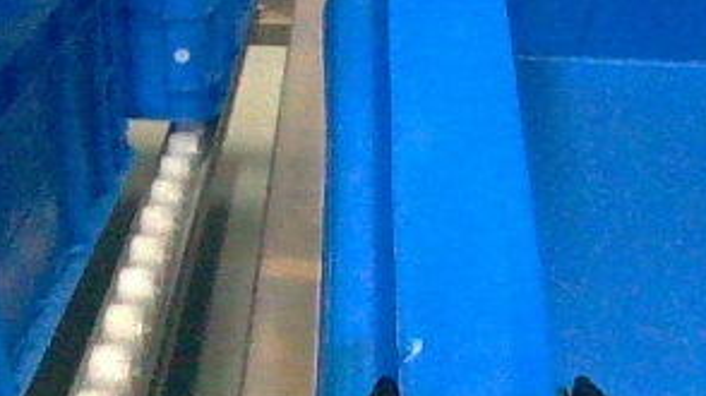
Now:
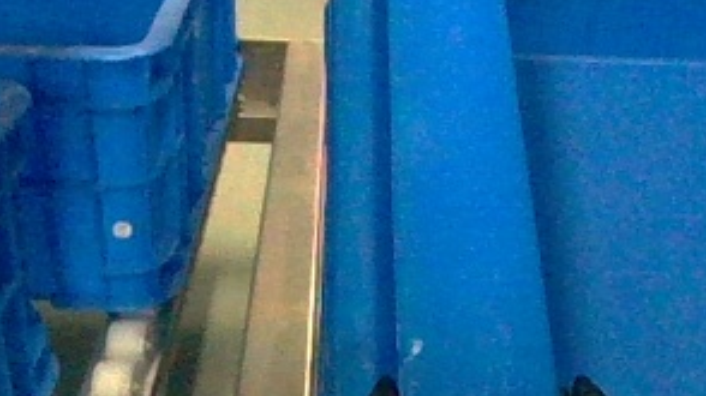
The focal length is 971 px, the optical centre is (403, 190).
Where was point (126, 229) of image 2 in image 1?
[184, 55]
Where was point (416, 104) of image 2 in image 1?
moved
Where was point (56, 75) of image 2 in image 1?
out of view
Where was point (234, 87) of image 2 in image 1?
out of view
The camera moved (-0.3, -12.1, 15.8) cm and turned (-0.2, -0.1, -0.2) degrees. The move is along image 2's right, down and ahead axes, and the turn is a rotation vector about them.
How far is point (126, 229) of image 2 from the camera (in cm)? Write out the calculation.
Match in image 1: (184, 55)
Lens distortion: small
Corrected for the turn = (184, 55) rotated by (0.2, 0.1, 0.2) degrees = (186, 51)
Parallax in y = 51 - 229 = -178 px
Pixels from centre = 51 - 190 = -139 px
Depth = (focal length · move down - pixels from centre · move ahead) / parallax = (971 · (-12.1) - (-139) · 15.8) / (-178) = (-11749.1 - (-2196.2)) / (-178) = -9552.9 / (-178) = 53.7 cm
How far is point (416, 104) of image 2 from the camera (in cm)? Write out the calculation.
Match in image 1: it moved, so can't triangulate
Estimated depth ≈ 11.0 cm
